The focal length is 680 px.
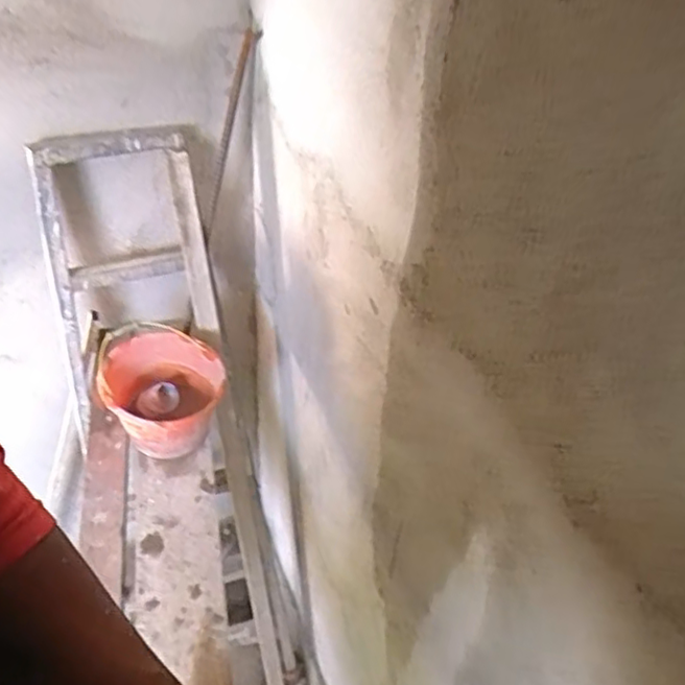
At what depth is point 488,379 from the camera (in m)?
0.881

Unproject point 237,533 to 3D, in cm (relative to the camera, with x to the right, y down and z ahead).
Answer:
(-34.2, 62.1, 222.0)

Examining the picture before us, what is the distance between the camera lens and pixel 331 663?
241.1 cm

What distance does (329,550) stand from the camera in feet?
6.221

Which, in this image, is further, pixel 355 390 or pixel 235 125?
pixel 235 125

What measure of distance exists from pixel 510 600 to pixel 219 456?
3.990ft

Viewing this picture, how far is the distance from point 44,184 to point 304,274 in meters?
0.594

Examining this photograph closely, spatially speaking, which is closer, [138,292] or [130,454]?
[130,454]

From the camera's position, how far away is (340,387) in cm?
150.1

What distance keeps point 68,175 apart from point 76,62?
0.303 metres

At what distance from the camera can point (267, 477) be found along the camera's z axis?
239.7cm

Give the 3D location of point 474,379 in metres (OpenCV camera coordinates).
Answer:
(0.176, 0.050, 0.910)

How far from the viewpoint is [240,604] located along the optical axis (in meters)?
2.365

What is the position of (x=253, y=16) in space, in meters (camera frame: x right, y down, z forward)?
(-0.189, -0.691, 1.443)

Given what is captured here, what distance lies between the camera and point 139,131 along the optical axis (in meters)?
1.580

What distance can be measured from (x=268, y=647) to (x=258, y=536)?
0.468m

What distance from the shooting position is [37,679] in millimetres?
374

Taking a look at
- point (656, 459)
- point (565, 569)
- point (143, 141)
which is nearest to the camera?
point (656, 459)

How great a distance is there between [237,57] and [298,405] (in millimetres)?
886

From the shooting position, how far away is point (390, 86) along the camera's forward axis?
3.160ft

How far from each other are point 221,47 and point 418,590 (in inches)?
47.70

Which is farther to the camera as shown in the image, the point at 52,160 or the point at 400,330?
the point at 52,160

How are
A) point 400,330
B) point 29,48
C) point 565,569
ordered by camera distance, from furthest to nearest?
point 29,48 → point 400,330 → point 565,569
